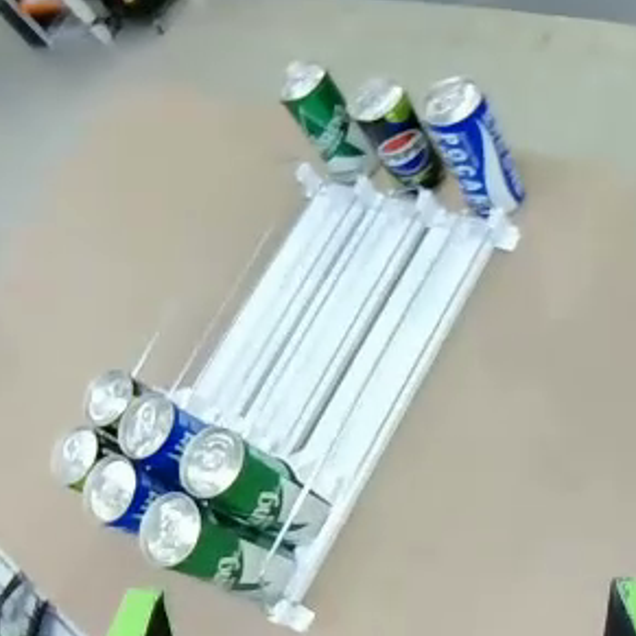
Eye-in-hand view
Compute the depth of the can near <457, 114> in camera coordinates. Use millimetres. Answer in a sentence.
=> From the lens, the can near <457, 114> is about 602 millimeters away.
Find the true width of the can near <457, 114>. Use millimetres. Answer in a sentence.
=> In reality, the can near <457, 114> is 49 millimeters wide.
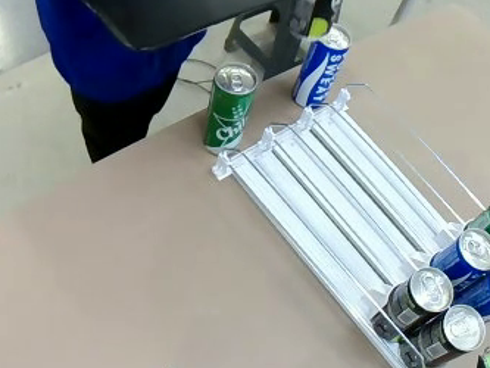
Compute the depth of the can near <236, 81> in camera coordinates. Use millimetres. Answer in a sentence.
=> From the lens, the can near <236, 81> is about 608 millimeters away.
